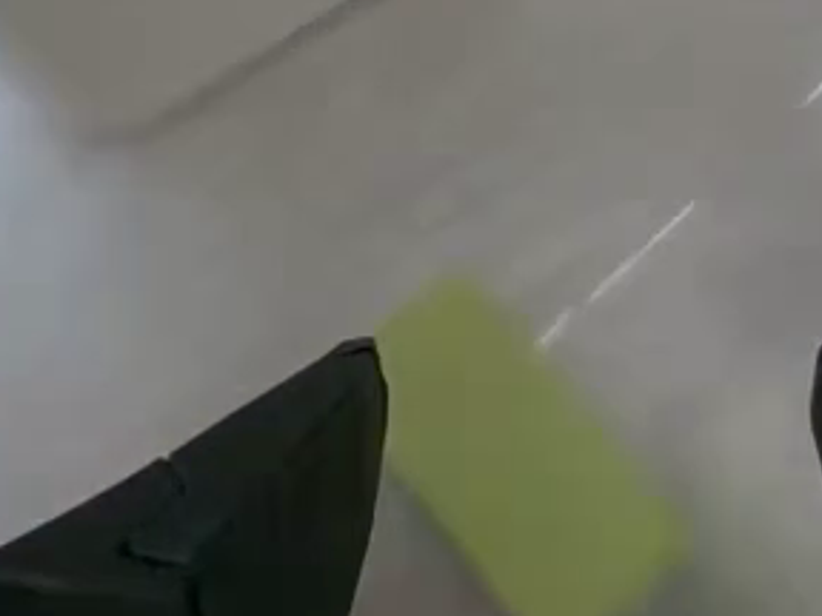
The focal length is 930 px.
Q1. To pick up the light green block, how wide is it across? Answer in a sentence.
A1. The real-world width of the light green block is close to 1.2in.

Q2. Give the true size of the light green block along its longest axis. Answer in a sentence.
A2. From one end to the other, the light green block is roughly 2.4in.

Q3. Estimate the distance between the camera and the light green block. Answer in a sentence.
A3. The light green block has a depth from the camera of 5.9in.

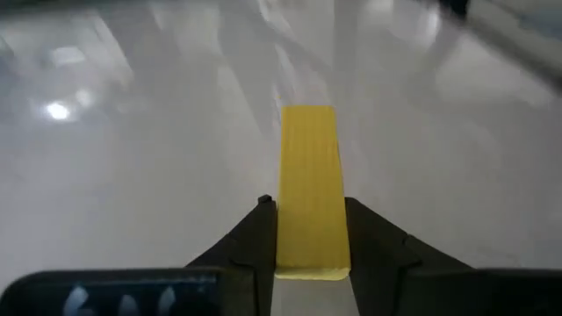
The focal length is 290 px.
Q4. To pick up the block, how wide is it across? Answer in a sentence.
A4. The real-world width of the block is close to 0.9in.

Q5. Estimate the distance between the camera and the block. Answer in a sentence.
A5. The block has a depth from the camera of 4.2in.

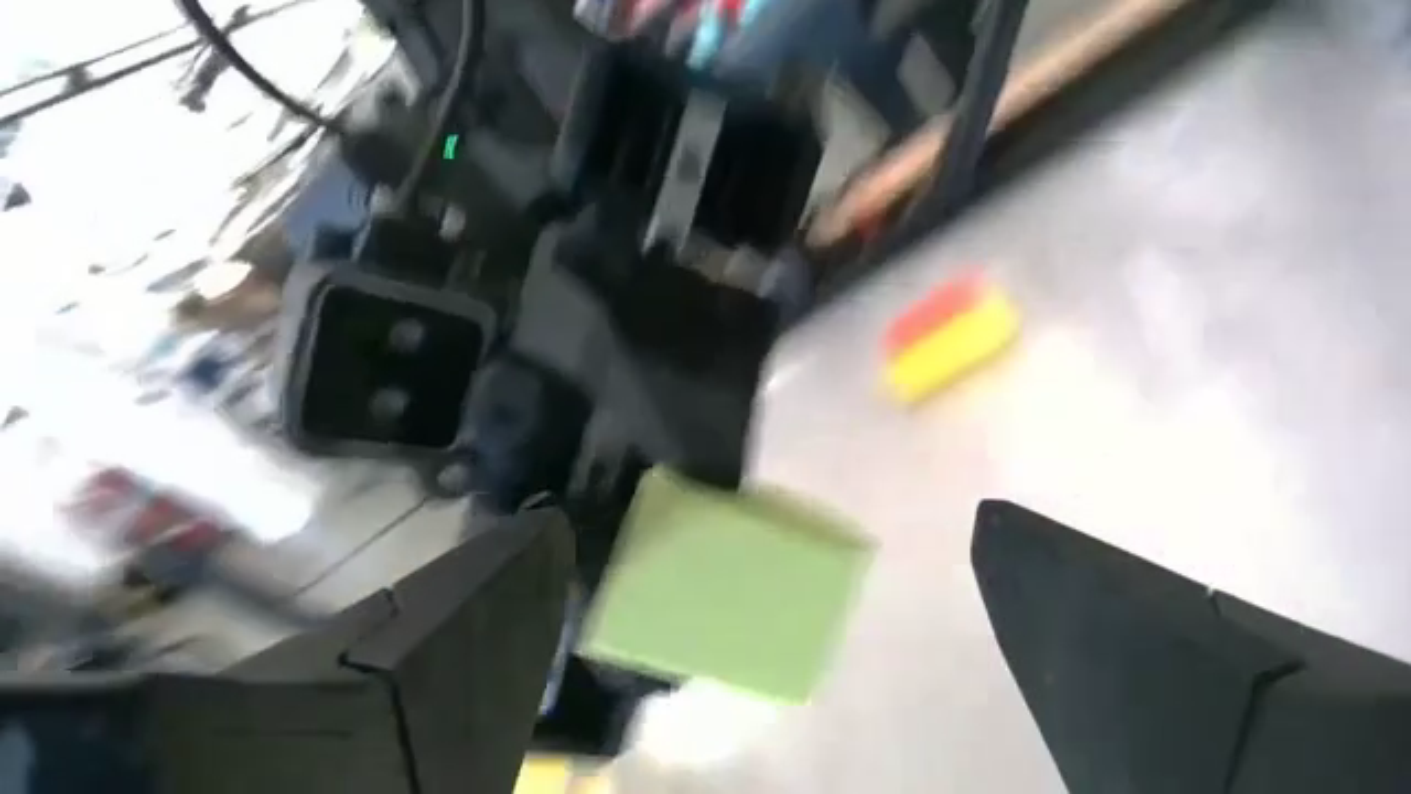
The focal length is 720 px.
Q6. Estimate the distance between the camera and the block. Answer in a sentence.
A6. The block has a depth from the camera of 4.3in.

